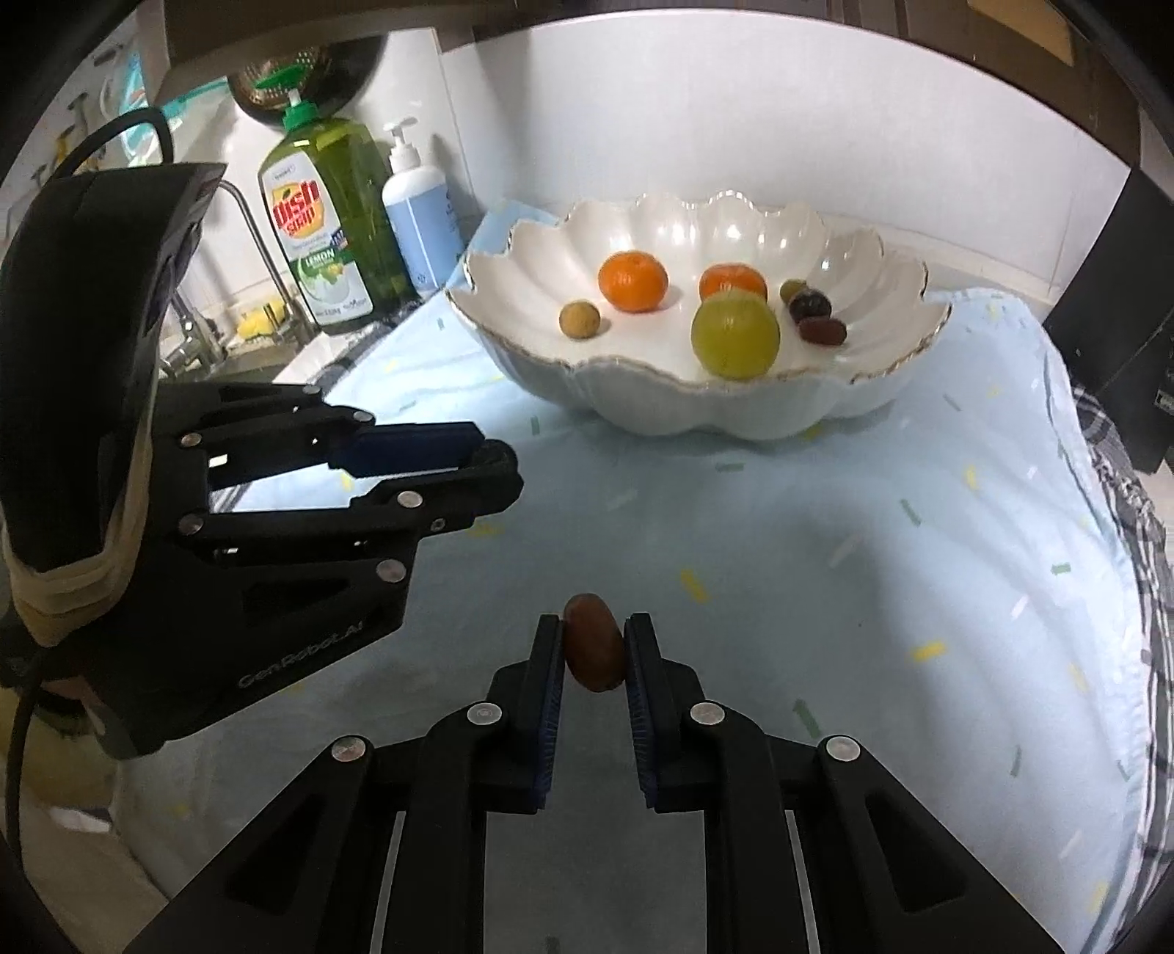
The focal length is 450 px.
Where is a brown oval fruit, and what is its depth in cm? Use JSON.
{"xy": [595, 652], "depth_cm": 11.7}
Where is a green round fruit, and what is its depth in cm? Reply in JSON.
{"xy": [736, 336], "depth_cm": 21.0}
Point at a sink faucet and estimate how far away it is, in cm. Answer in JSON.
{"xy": [271, 258], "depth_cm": 35.0}
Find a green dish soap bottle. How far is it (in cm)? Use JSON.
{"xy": [331, 221], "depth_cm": 29.0}
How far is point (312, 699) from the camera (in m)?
0.15
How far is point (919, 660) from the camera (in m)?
0.13
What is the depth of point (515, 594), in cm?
17.7
